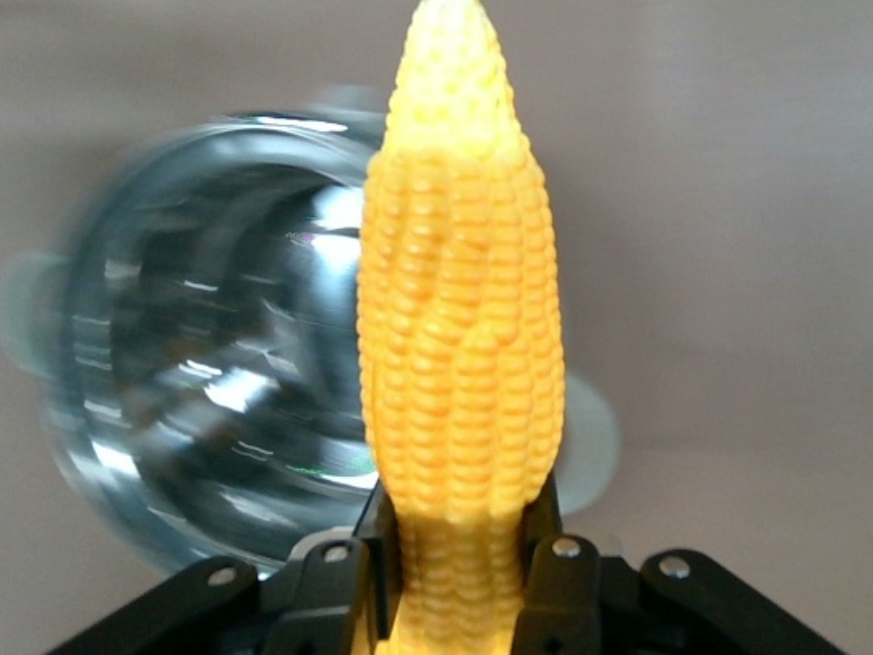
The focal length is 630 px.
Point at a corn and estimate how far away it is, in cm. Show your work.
Position in the image: (460, 346)
Edge pixels: (358, 322), (557, 313)
Size in the image = √((557 − 358)² + (322 − 313)²) = 199 px
Actual size ≈ 4.1 cm
Distance from the camera = focal length × actual size / size in the image = 630 × 4.1 / 199 = 13.0 cm
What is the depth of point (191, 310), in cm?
35.7
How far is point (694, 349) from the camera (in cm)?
38.3
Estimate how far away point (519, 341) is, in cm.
12.4
